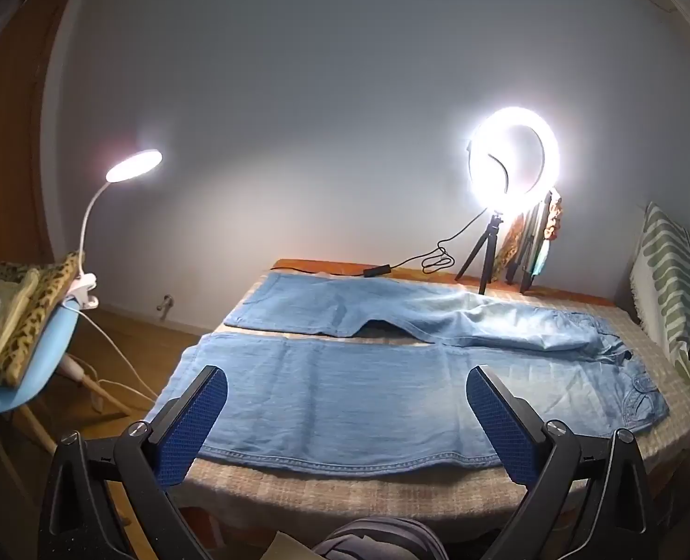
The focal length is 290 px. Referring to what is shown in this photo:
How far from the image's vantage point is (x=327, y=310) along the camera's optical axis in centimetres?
52.0

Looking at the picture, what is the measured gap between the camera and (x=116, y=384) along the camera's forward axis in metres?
0.658

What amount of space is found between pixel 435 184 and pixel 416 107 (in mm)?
192

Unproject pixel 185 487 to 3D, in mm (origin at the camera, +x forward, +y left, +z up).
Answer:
(216, 177, -228)

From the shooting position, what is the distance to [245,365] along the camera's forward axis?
384 millimetres

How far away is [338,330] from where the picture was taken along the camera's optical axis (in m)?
0.470

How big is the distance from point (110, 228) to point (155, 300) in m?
0.346

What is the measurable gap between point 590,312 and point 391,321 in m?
0.633

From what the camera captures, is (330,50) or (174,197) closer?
(330,50)

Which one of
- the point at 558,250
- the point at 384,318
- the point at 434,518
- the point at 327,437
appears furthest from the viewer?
the point at 558,250

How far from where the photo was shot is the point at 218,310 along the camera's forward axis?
2.919 ft

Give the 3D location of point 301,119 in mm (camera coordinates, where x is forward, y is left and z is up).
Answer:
(603, 106, 386)

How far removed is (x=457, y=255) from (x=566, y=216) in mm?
335

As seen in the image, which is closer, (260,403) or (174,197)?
(260,403)

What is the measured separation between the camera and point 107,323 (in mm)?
918

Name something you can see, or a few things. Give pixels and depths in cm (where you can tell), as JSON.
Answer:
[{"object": "blue chair", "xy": [50, 353]}, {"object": "clip lamp", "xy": [133, 166], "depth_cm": 31.7}, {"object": "cable", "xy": [427, 259]}]

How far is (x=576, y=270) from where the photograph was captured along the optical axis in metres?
0.620

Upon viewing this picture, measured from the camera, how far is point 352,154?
0.631m
